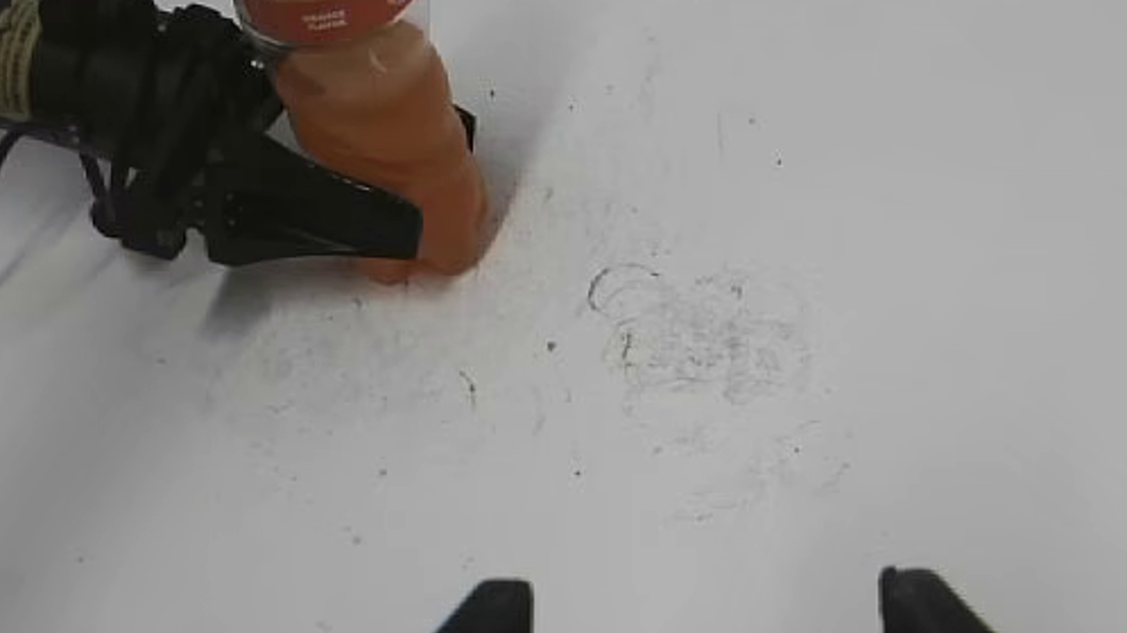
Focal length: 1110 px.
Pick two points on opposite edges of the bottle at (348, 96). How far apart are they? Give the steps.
True size ≈ 5.1 cm
Opposite edges: (289, 121), (438, 59)
Size in pixels = √((438 - 289)² + (121 - 59)²) = 161 px
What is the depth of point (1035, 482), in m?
0.374
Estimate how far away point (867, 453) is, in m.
0.384
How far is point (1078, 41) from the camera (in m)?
0.499
